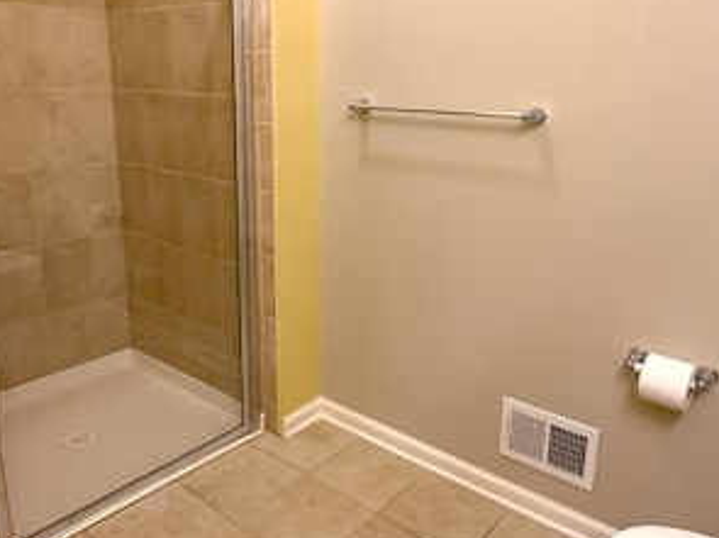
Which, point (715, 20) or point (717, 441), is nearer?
point (715, 20)

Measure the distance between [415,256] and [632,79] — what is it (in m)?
0.79

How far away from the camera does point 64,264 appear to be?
247 centimetres

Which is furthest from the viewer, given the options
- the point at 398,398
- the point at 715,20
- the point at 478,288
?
the point at 398,398

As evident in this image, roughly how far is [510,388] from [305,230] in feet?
2.73

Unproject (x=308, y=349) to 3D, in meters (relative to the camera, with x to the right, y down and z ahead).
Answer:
(-0.18, 0.28, 2.19)

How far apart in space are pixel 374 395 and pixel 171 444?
2.38 ft

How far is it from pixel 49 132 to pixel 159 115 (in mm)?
419

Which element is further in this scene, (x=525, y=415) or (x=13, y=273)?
(x=13, y=273)

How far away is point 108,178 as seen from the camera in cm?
251

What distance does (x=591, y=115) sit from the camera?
55.5 inches

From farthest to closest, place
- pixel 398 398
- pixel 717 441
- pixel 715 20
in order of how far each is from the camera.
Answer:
1. pixel 398 398
2. pixel 717 441
3. pixel 715 20

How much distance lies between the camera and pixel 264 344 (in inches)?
82.8

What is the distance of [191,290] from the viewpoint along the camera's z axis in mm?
2396

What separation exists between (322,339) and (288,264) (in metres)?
0.35

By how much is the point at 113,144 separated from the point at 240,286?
90 cm

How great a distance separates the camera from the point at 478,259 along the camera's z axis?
5.57 ft

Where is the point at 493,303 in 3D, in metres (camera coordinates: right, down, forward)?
(0.38, 0.09, 1.71)

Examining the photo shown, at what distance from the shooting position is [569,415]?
1649 mm

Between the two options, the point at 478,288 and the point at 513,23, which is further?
the point at 478,288

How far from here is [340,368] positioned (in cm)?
218

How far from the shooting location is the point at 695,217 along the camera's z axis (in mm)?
1323

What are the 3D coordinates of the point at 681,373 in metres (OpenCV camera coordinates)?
(0.73, 0.23, 1.37)
